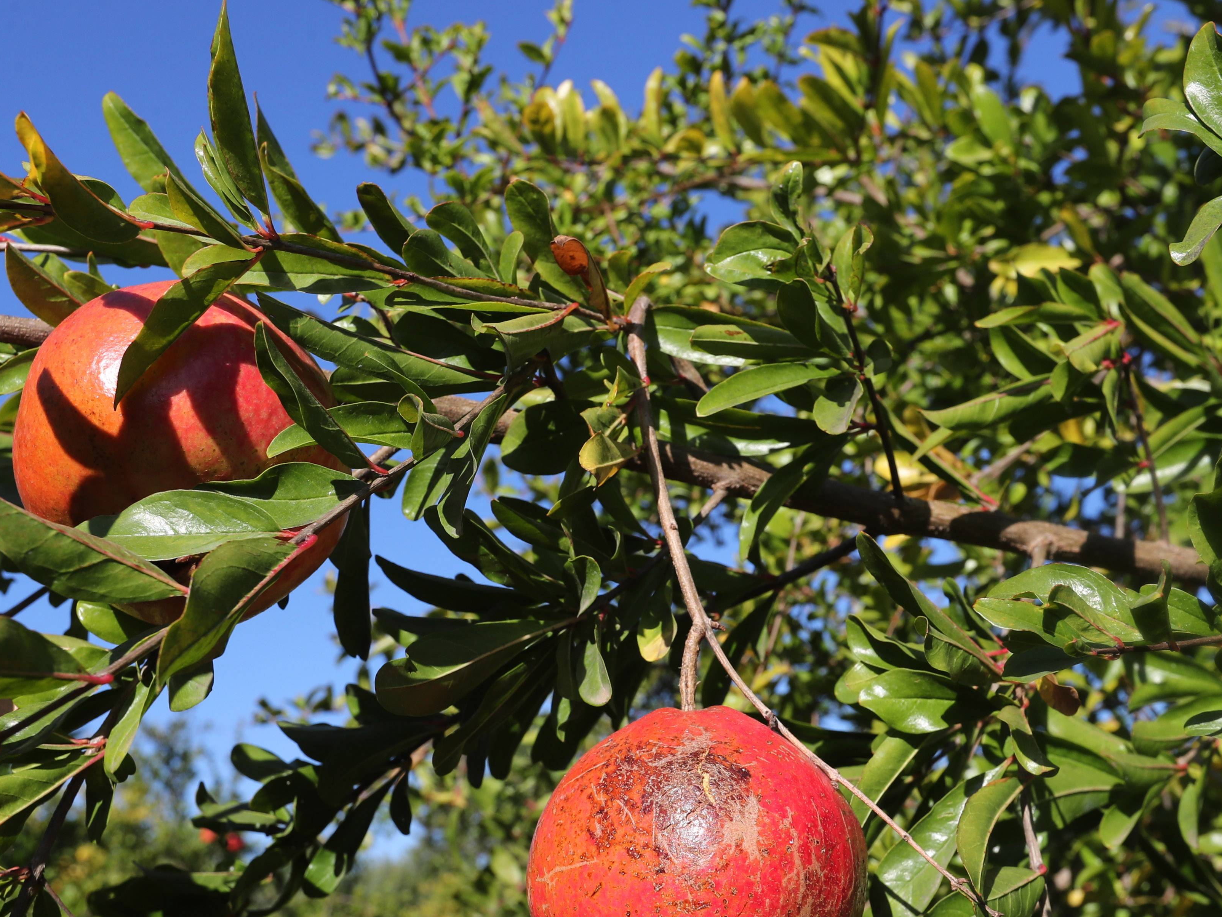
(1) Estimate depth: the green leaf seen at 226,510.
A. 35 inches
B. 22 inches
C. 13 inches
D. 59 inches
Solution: C. 13 inches
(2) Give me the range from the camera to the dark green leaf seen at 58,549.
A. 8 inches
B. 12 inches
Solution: B. 12 inches
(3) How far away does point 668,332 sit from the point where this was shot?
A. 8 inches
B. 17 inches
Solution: B. 17 inches
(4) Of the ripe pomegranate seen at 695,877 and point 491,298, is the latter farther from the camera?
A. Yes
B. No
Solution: A. Yes
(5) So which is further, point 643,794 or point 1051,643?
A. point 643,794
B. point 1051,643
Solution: B. point 1051,643
